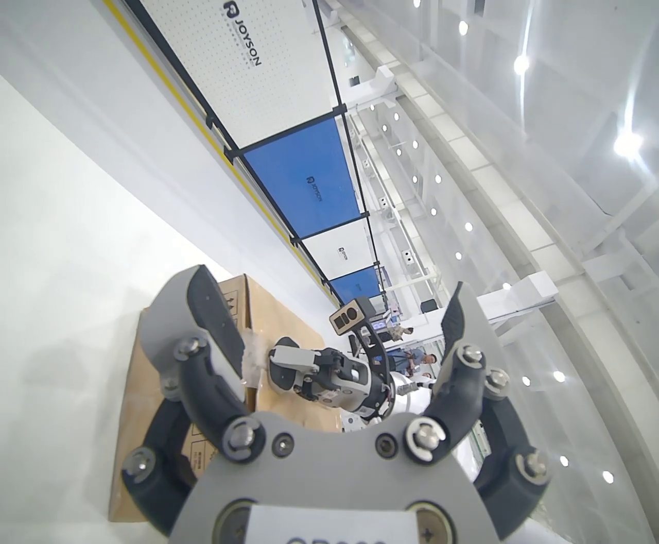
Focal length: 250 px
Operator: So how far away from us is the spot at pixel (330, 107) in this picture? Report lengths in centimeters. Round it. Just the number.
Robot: 213
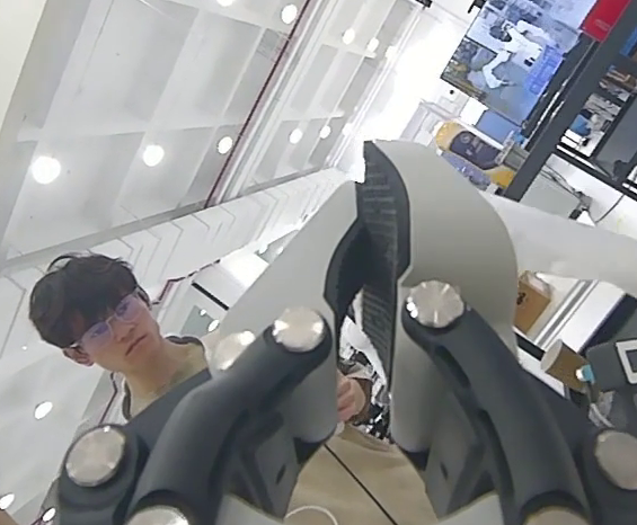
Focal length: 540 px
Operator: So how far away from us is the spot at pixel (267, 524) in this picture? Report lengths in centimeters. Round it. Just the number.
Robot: 7
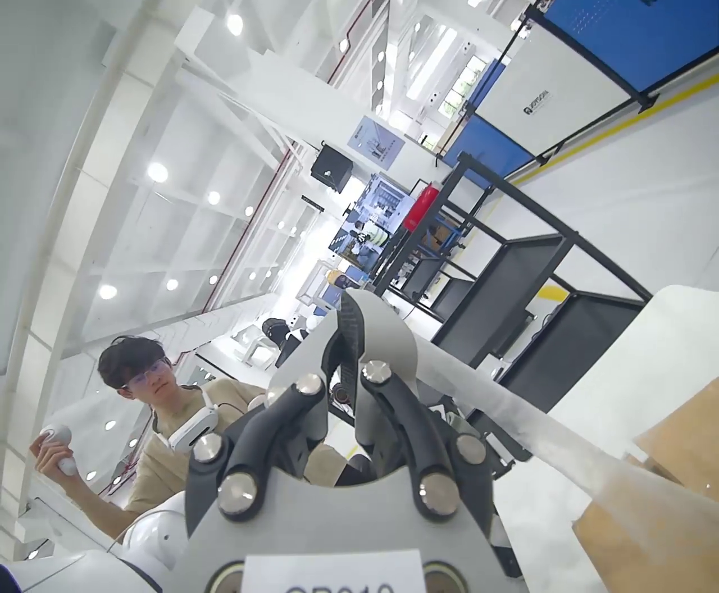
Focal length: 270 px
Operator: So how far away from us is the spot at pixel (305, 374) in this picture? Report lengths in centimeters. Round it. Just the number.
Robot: 9
